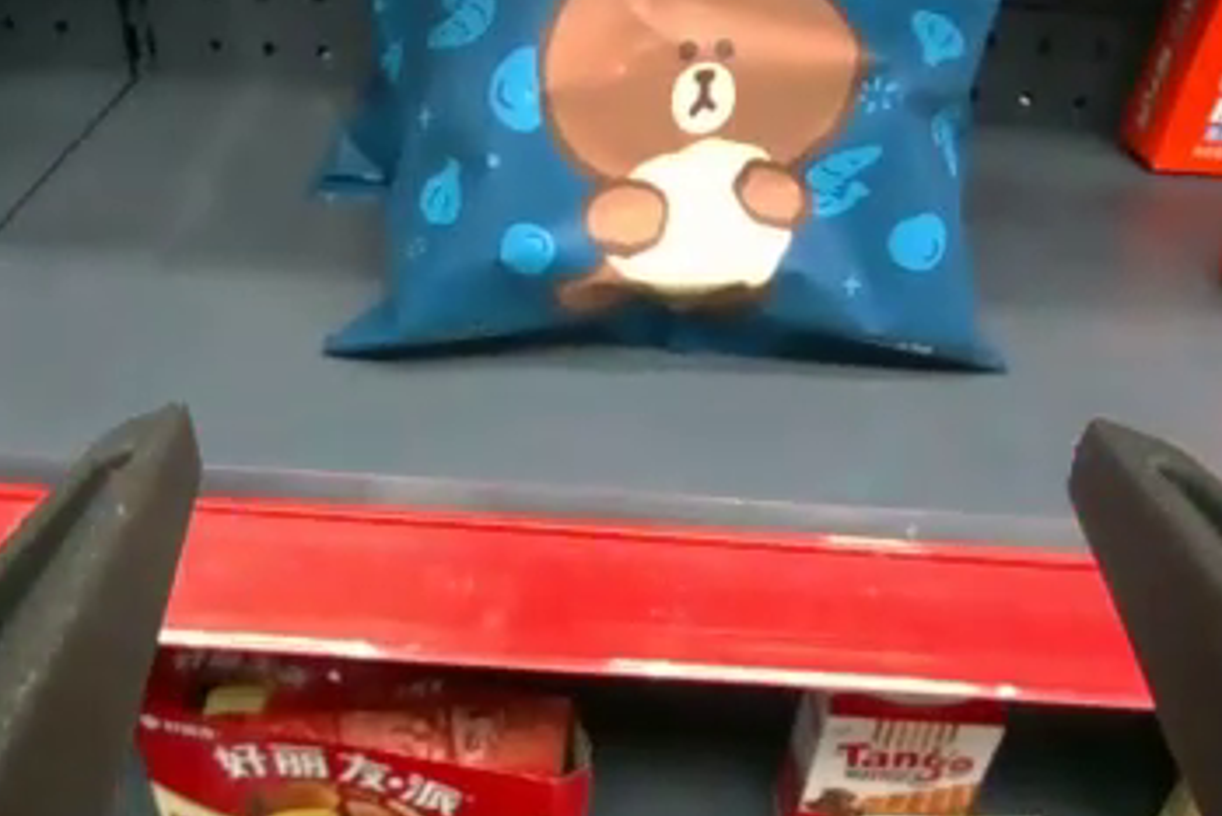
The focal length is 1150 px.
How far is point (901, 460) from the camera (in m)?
0.32
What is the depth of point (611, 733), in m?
0.72
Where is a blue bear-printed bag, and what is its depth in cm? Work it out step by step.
Location: (695, 40)
Opposite edges: (397, 110), (964, 110)
Apparent size = 964 − 397 = 567 px
Actual size ≈ 16.1 cm
Distance from the camera = focal length × actual size / apparent size = 1150 × 16.1 / 567 = 32.7 cm
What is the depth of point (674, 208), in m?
0.31
